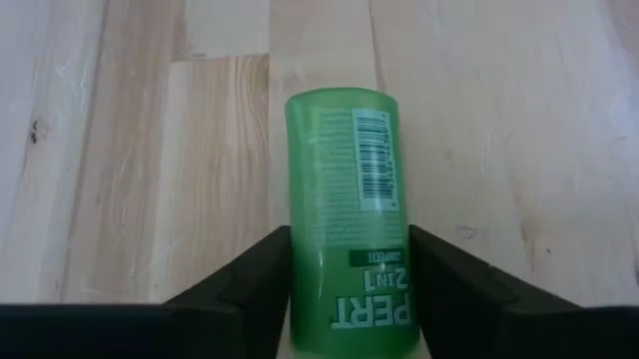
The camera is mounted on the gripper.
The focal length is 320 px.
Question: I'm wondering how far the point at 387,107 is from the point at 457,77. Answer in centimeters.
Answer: 4 centimeters

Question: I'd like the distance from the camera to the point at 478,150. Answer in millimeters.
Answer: 108 millimeters

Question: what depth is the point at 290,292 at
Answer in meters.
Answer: 0.09 meters

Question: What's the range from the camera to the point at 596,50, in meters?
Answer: 0.11 meters

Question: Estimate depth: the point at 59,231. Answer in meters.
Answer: 0.12 meters

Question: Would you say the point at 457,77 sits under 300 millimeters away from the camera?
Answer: Yes

